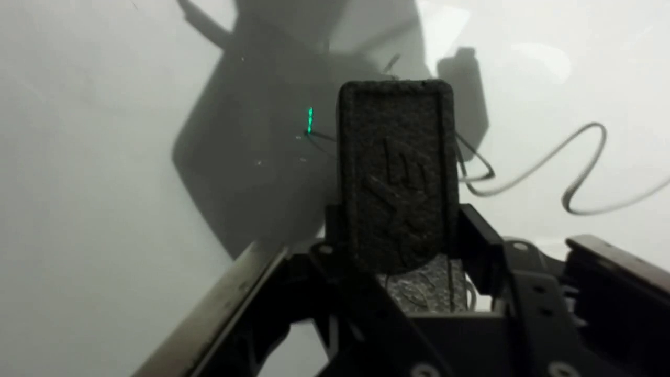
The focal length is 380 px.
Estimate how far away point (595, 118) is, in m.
0.231
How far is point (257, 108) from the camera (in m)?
0.230
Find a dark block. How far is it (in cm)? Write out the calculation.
Pixel: (398, 157)
Edges: (393, 80), (402, 273)
Size in the image = √((402 - 393)² + (273 - 80)²) = 193 px
Physical size ≈ 8.1 cm
Depth = focal length · physical size / size in the image = 380 · 8.1 / 193 = 15.9 cm
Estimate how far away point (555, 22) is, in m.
0.226
